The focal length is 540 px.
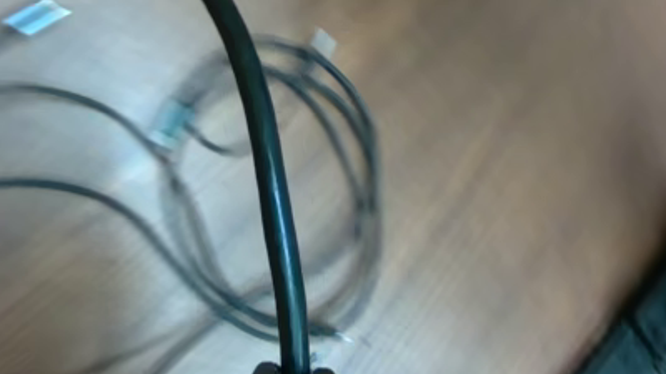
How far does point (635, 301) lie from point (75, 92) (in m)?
0.49

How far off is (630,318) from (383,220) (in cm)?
26.3

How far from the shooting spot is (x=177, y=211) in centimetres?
33.2

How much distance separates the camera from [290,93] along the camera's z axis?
0.36 metres

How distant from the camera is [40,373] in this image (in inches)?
11.74

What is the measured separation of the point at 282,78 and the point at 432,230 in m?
0.16

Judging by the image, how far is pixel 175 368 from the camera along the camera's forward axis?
1.085 ft

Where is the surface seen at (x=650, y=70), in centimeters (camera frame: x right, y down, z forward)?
(29.1, -10.7, 51.4)

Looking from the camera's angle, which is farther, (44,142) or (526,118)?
(526,118)

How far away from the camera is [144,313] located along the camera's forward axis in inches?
12.72

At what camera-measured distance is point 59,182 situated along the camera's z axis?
30.4cm

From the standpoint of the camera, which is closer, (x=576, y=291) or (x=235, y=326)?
(x=235, y=326)

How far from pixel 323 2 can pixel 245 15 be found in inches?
2.28

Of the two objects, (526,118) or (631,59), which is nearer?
(526,118)

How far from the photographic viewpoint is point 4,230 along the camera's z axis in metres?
0.29

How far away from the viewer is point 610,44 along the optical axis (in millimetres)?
493

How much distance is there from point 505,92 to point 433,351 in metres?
0.21

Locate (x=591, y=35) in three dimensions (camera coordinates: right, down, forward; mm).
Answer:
(224, -131, 483)

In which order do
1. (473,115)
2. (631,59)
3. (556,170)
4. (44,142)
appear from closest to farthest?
(44,142), (473,115), (556,170), (631,59)

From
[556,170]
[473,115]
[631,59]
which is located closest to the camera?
[473,115]

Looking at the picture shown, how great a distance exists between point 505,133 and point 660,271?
20.8cm

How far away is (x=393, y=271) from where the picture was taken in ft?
1.31

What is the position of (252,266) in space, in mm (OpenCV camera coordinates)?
(-54, 53, 352)
